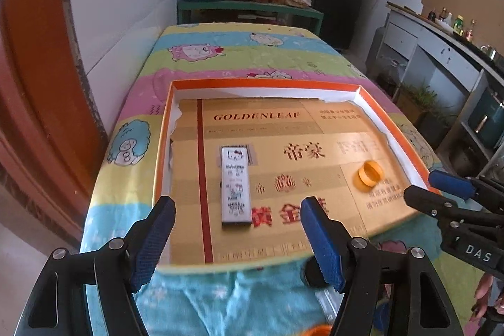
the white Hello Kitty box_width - 2.5 cm
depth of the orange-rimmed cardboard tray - 29.5 cm
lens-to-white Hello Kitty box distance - 18.6 cm
